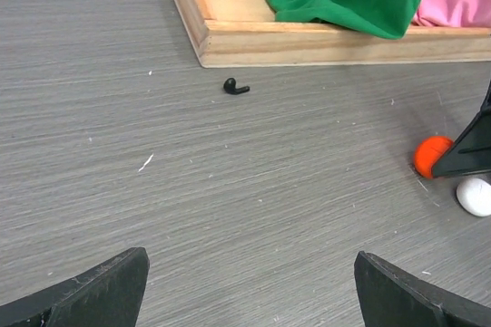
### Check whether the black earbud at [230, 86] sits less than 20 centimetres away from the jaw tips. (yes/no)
no

